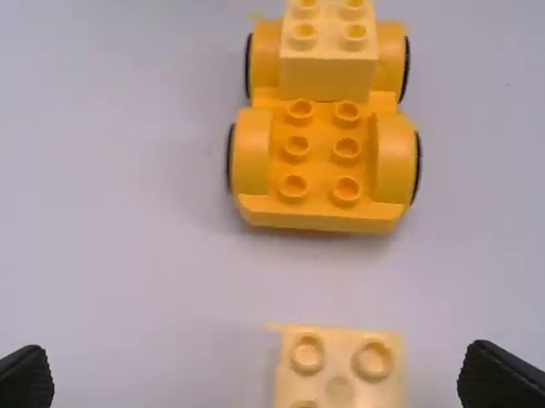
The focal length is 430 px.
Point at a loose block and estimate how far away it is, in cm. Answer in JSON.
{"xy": [340, 392], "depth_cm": 10.5}
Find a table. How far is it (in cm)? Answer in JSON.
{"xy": [93, 220], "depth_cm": 15.8}
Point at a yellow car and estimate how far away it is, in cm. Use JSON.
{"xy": [321, 209], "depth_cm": 13.1}
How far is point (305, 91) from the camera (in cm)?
15.0
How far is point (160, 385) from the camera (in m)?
0.126
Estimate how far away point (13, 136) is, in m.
0.183
